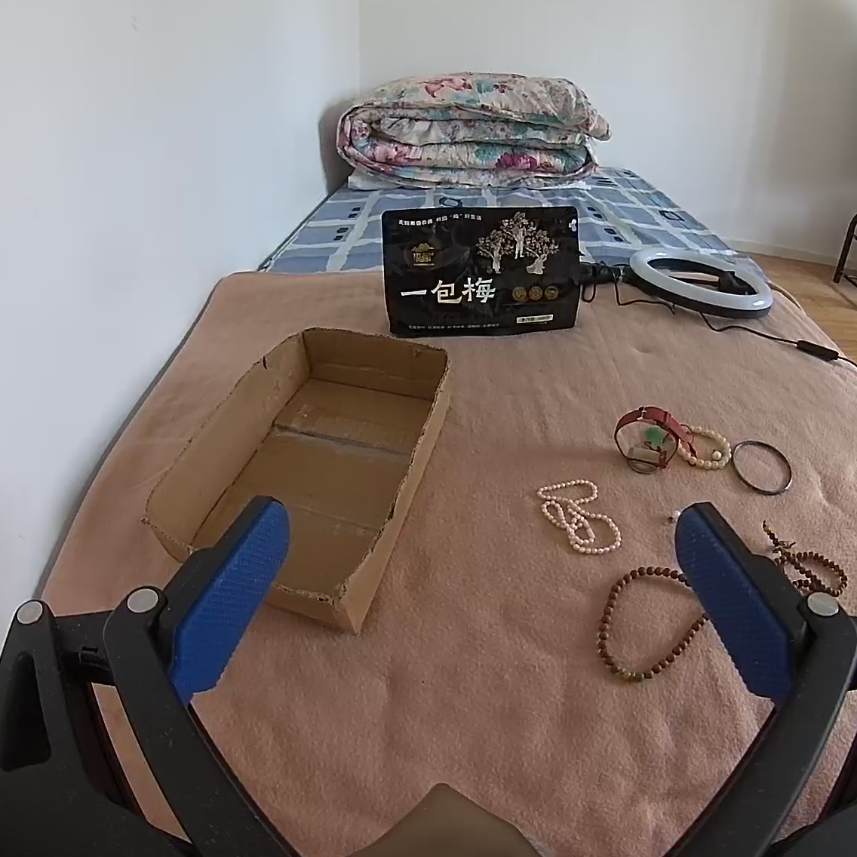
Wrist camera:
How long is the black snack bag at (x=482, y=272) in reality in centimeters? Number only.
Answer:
23.8
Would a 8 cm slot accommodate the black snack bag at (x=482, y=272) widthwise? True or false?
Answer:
False.
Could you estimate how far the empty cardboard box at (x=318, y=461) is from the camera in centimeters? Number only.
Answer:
38.4
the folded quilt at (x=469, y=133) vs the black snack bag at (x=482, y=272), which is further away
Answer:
folded quilt
